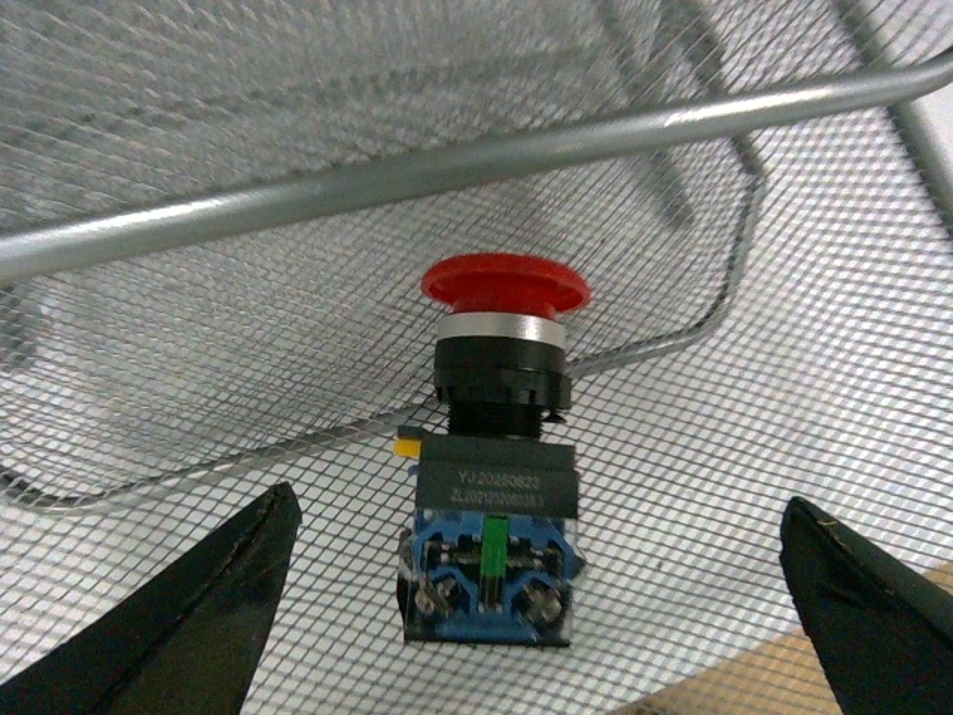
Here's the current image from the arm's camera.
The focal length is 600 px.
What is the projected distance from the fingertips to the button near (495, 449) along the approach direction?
1.2 cm
